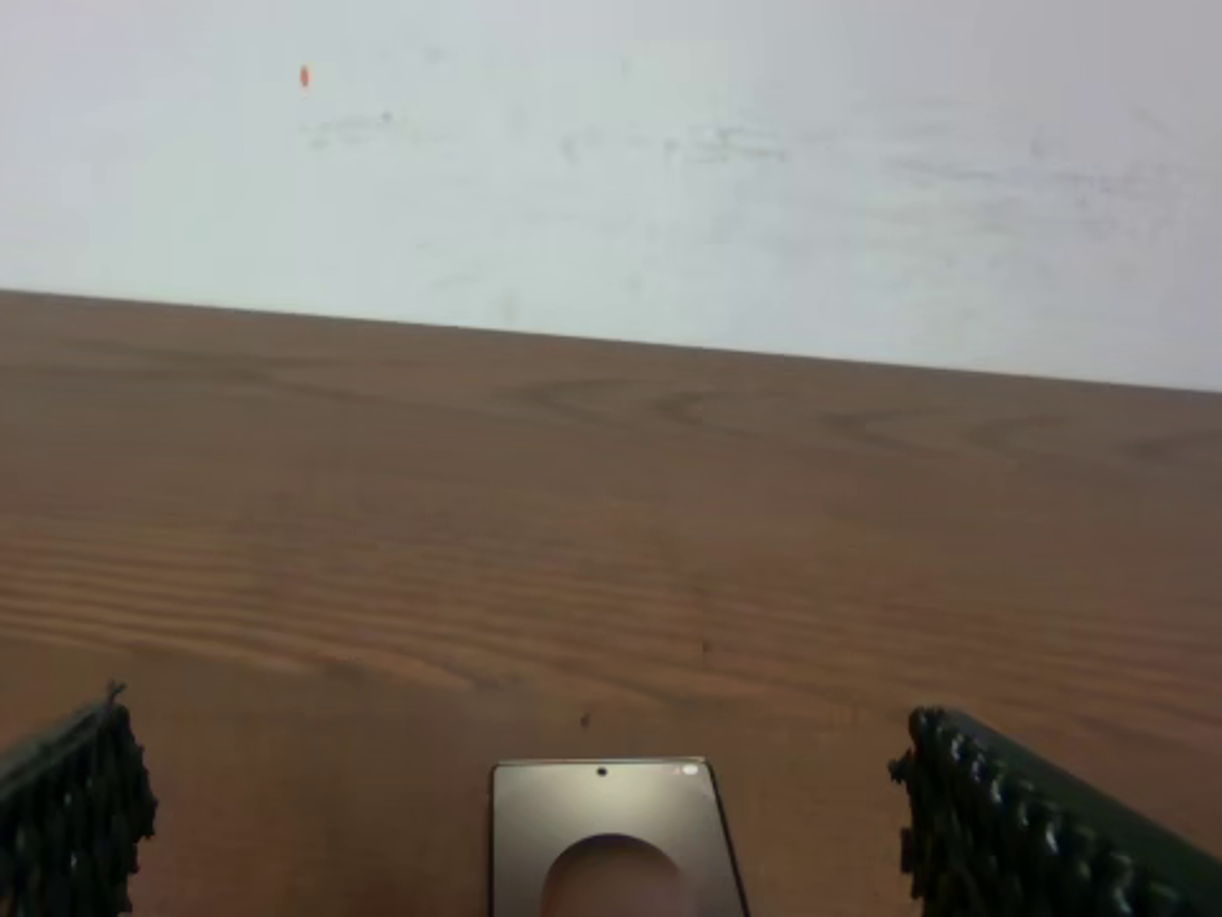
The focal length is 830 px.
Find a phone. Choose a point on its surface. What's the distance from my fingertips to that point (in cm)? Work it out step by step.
Where the fingertips would meet: pixel (538, 752), depth ~ 9.5 cm
Phone: pixel (609, 841), depth ~ 26.0 cm
Ahead = object depth - fingertip depth = 26.0 - 9.5 = 16.5 cm
Right of the fingertips ~ 2.1 cm
Down from the fingertips ~ 8.7 cm
Distance = sqrt(ahead**2 + right**2 + down**2) = sqrt(16.5**2 + 2.1**2 + 8.7**2) = 18.8 cm
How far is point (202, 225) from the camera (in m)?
0.578
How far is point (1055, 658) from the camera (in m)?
0.354
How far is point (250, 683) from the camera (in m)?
0.310
